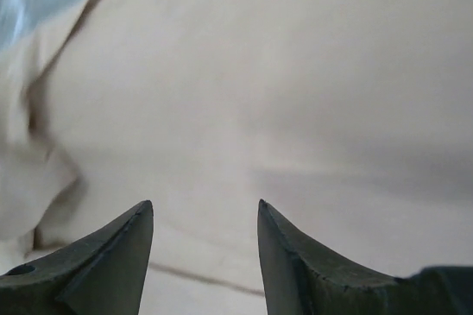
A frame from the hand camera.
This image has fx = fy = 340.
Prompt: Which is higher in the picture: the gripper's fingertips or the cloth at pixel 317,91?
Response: The cloth at pixel 317,91.

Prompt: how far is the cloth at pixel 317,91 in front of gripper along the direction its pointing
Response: 7.5 cm.

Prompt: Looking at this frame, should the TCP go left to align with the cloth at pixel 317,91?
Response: Nope.

